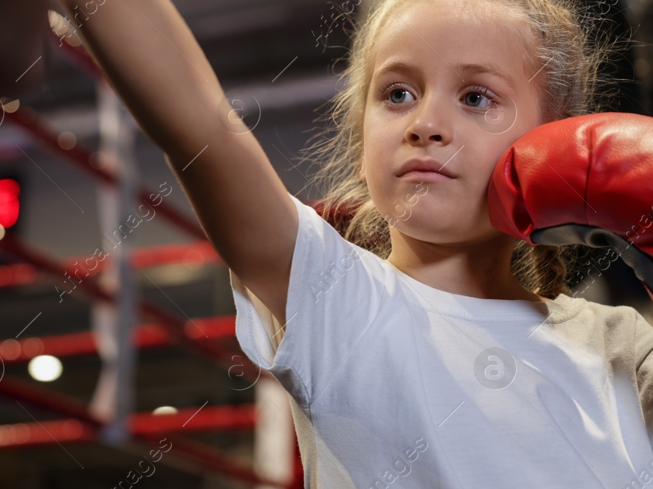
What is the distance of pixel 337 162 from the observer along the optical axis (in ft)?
3.46

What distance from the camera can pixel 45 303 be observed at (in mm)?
6818

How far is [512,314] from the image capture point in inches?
32.6

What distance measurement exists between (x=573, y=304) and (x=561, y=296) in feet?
0.09

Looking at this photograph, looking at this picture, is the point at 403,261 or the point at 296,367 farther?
the point at 403,261

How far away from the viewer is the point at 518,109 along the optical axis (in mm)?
847

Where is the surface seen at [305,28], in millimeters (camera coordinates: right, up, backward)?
(-93, 997, -3890)

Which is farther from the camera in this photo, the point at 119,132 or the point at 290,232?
the point at 119,132

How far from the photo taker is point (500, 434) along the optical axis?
0.73 metres

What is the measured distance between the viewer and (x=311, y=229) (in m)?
0.72

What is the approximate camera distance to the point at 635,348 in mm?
853

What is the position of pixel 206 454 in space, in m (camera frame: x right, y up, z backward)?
(-0.33, -0.57, -2.31)

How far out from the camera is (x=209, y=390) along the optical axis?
275 inches

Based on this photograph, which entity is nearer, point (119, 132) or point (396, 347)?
point (396, 347)

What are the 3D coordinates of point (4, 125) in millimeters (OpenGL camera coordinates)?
(-743, 275, -1985)

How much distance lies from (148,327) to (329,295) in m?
1.95

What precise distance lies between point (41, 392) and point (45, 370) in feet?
19.5

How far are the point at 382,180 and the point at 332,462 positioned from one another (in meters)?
0.27

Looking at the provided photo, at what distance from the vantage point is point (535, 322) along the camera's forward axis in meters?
0.83

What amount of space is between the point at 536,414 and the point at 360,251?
22 centimetres

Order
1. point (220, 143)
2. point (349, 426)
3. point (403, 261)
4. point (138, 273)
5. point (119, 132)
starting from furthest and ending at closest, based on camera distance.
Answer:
point (138, 273), point (119, 132), point (403, 261), point (349, 426), point (220, 143)

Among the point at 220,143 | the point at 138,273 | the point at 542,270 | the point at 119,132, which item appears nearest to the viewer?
the point at 220,143

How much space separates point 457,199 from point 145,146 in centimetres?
452
